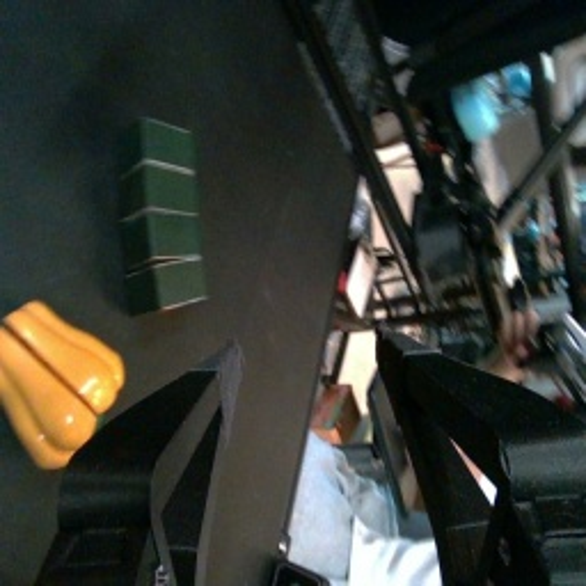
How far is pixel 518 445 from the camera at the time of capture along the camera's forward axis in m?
0.07

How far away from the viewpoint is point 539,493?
0.07 meters

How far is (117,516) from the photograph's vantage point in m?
0.07

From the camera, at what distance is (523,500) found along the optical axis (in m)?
0.07

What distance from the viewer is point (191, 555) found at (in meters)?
0.10

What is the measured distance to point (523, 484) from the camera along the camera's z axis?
72mm
